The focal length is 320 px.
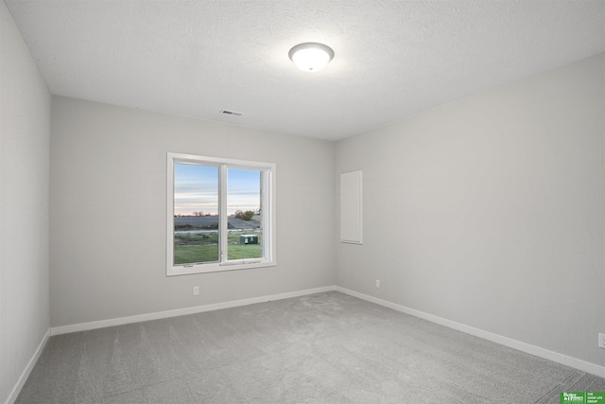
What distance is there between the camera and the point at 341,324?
3.88 m

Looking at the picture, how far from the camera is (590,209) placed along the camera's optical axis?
107 inches

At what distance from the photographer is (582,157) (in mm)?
2764

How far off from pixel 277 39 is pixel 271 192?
2.90 meters

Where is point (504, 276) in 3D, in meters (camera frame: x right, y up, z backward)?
(2.05, -0.76, -3.29)

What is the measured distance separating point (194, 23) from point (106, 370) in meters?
2.84

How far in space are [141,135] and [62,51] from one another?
1477mm

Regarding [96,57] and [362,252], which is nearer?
[96,57]

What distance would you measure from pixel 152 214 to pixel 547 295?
4.35m

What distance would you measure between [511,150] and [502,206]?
57 cm

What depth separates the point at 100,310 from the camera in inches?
148

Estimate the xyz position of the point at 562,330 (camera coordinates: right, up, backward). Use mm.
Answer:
(2286, -1129, -2848)

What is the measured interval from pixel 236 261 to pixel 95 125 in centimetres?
251

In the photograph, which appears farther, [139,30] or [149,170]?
[149,170]

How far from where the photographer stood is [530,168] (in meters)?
3.10

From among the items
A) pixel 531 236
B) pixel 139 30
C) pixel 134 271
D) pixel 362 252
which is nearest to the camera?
pixel 139 30

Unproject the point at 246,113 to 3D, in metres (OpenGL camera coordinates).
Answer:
(-0.74, 1.16, -4.25)

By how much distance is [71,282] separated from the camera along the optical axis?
11.9 feet

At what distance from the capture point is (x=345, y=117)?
4.43m

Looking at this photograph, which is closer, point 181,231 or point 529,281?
point 529,281

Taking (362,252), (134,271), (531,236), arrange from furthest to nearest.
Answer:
1. (362,252)
2. (134,271)
3. (531,236)

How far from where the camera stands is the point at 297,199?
537cm

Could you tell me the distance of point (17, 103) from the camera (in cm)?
235
